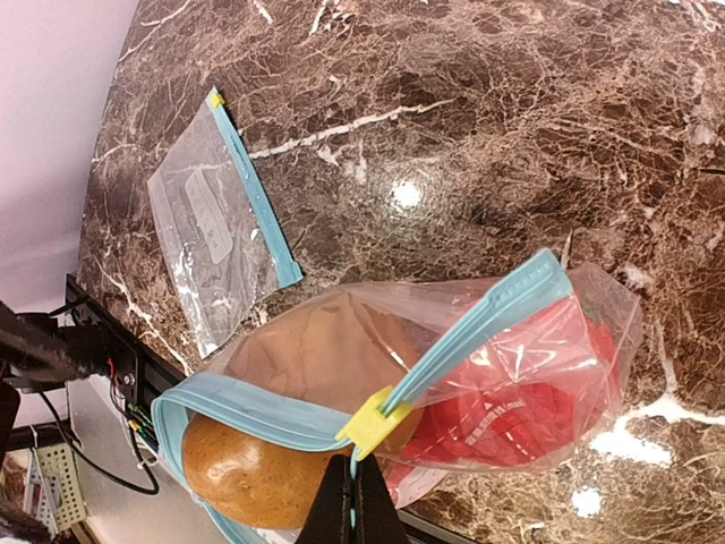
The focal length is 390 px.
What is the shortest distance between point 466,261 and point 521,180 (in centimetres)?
5.0

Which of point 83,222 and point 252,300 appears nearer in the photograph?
point 252,300

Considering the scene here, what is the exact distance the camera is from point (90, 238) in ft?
1.534

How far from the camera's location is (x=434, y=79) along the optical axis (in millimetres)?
202

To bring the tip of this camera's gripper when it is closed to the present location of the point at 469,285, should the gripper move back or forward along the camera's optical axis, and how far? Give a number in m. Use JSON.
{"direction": "forward", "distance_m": 0.093}

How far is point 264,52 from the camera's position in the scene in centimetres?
27.8

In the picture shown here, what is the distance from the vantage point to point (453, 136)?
0.648 feet

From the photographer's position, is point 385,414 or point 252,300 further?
point 252,300

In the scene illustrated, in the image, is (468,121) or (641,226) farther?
(468,121)

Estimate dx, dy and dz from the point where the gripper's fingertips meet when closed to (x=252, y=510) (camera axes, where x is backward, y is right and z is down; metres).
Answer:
(-0.005, -0.030, 0.019)

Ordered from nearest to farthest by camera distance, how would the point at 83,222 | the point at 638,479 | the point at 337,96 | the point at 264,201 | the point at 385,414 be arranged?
the point at 385,414, the point at 638,479, the point at 337,96, the point at 264,201, the point at 83,222

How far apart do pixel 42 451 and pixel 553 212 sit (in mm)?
811

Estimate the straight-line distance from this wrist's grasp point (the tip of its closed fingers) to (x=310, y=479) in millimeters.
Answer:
14

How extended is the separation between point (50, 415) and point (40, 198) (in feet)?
1.267

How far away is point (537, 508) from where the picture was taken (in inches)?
6.54

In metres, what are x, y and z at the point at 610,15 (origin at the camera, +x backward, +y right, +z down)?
(-0.145, 0.139, -0.139)

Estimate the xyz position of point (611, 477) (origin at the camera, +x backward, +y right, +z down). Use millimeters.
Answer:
(-147, 131, 103)

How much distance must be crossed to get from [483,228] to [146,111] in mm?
399

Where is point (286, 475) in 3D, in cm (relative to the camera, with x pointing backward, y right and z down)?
(-9.8, -1.9, 5.7)

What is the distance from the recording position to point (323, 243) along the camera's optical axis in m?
0.243

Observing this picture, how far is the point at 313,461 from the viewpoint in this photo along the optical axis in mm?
99

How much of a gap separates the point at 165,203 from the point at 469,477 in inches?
13.33

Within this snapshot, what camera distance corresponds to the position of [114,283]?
0.412 meters

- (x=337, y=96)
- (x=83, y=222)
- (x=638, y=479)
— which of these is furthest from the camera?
(x=83, y=222)

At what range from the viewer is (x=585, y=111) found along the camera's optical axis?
0.159 metres

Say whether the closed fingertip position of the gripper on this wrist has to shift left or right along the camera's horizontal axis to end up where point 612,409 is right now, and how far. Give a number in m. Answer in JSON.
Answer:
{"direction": "right", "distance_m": 0.125}

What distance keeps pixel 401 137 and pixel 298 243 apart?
0.312 feet
